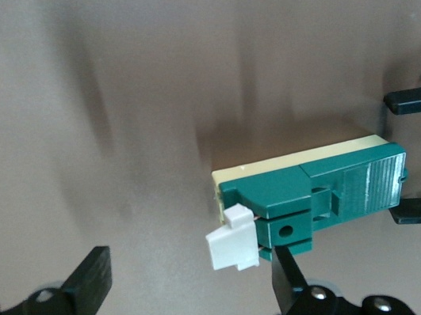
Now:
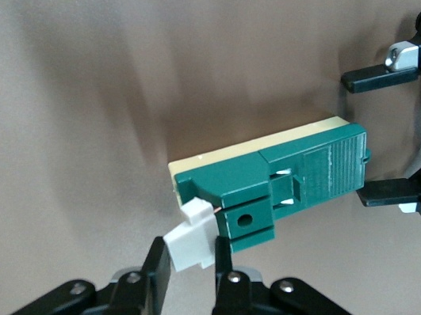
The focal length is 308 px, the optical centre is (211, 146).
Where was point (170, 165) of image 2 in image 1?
[213, 173]
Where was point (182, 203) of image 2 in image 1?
[224, 208]
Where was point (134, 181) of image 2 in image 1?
[179, 186]
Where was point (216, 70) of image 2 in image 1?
[264, 86]
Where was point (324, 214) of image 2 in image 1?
[355, 227]
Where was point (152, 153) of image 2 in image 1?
[198, 161]
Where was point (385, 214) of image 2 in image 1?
[416, 231]
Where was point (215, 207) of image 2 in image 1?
[255, 215]
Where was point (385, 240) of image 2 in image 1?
[413, 256]
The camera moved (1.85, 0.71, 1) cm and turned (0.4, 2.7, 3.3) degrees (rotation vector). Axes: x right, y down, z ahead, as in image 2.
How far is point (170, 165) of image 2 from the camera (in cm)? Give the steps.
Same point in image 1: (213, 173)
Lens distortion: small
Without the rotation = (213, 173) rotated by (-0.4, -2.7, -3.3) degrees = (200, 175)
Disparity in x = 200 − 170 = 30 px
Pixels from centre = 200 − 211 = -11 px
Depth = (focal length × move right − pixels from centre × move ahead) / disparity = (308 × 1.85 − (-11) × 1) / 30 = (569.8 − (-11)) / 30 = 580.8 / 30 = 19.4 cm
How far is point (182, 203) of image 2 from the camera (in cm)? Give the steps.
Same point in image 1: (224, 208)
Lens distortion: small
Without the rotation = (224, 208) rotated by (-0.4, -2.7, -3.3) degrees = (213, 210)
Disparity in x = 213 − 182 = 31 px
Pixels from centre = 213 − 211 = 2 px
Depth = (focal length × move right − pixels from centre × move ahead) / disparity = (308 × 1.85 − 2 × 1) / 31 = (569.8 − 2) / 31 = 567.8 / 31 = 18.3 cm
